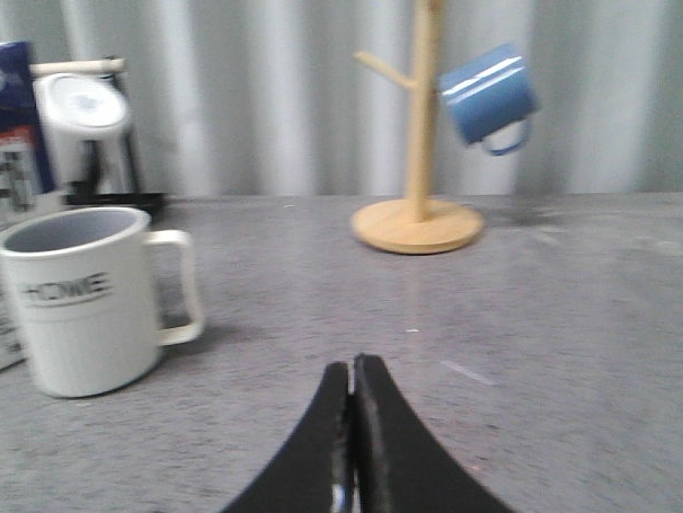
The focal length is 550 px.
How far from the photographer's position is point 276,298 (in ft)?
1.45

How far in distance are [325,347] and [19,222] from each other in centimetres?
20.7

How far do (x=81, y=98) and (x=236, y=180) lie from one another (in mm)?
210

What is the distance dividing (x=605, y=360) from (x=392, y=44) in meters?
0.41

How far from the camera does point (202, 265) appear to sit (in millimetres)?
512

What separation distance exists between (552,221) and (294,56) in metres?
0.34

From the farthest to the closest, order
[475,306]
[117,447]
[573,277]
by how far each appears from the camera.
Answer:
[573,277] → [475,306] → [117,447]

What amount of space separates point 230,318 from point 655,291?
0.32 meters

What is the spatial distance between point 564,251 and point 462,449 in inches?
10.72

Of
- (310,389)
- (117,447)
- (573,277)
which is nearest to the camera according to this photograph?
(117,447)

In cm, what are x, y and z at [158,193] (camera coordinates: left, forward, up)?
(22.8, 69.3, 7.9)

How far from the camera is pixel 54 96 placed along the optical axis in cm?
53.1

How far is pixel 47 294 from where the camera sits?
11.77 inches

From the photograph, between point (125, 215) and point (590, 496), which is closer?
point (590, 496)

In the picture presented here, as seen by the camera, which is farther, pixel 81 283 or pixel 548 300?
pixel 548 300

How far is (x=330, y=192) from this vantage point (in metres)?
0.71

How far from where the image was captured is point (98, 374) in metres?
0.33

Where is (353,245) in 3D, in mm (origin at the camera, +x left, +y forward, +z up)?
(-12, 534, 11)

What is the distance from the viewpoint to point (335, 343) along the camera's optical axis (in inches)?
14.71

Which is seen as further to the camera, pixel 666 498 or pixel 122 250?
pixel 122 250

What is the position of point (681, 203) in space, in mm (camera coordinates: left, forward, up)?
(-361, 583, 56)

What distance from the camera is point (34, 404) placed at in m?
0.34

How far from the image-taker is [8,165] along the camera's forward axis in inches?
13.42
